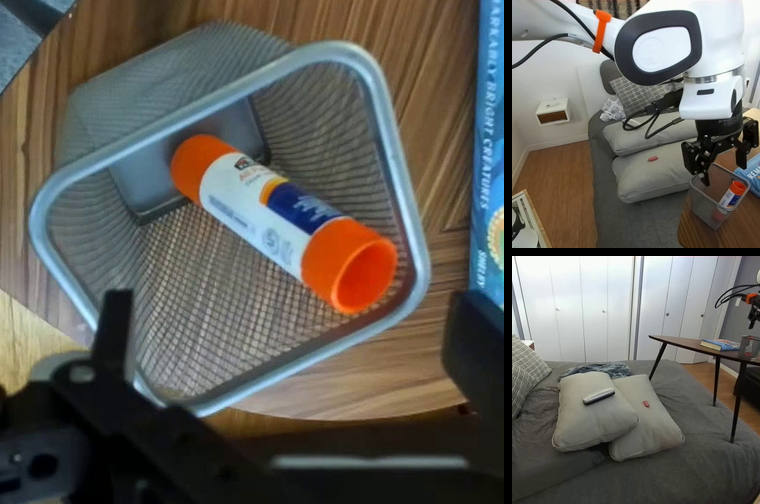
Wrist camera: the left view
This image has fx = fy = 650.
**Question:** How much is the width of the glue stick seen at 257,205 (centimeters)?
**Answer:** 2.6cm

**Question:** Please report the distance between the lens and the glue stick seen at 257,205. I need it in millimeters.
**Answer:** 229mm

